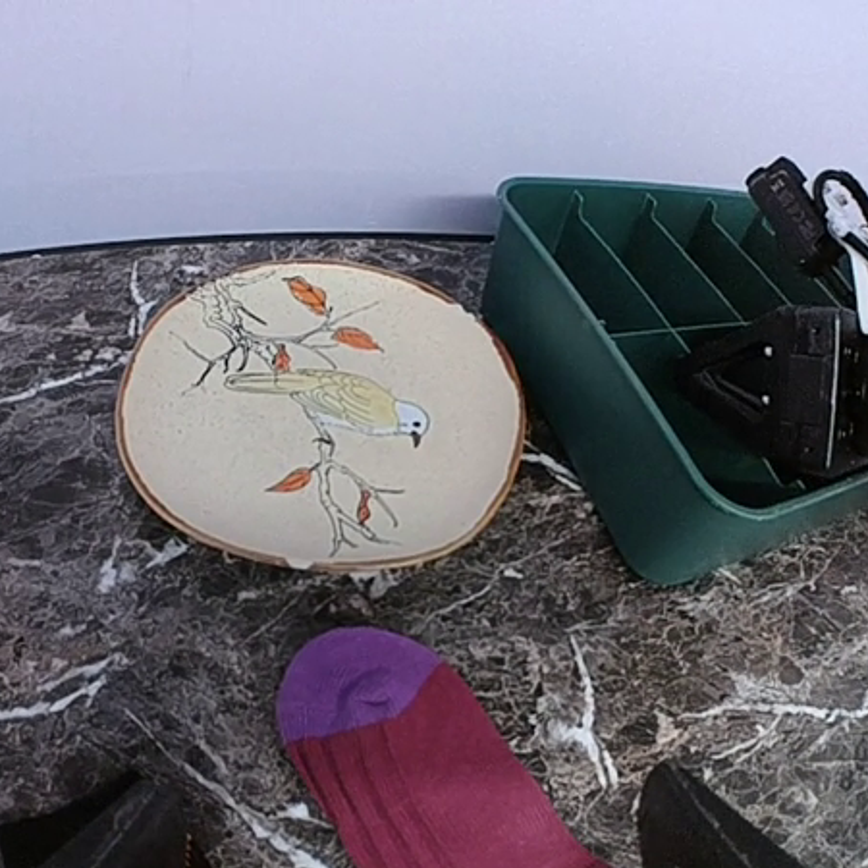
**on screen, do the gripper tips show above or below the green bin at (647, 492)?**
Below.

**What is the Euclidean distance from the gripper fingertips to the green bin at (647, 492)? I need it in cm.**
22.1 cm.

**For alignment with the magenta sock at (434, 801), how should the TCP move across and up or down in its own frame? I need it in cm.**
Right by 1.2 cm, down by 12.3 cm.

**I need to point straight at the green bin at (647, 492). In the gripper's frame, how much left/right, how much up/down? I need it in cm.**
Right by 10.8 cm, down by 4.0 cm.

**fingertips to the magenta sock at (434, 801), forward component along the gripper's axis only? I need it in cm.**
9.5 cm.

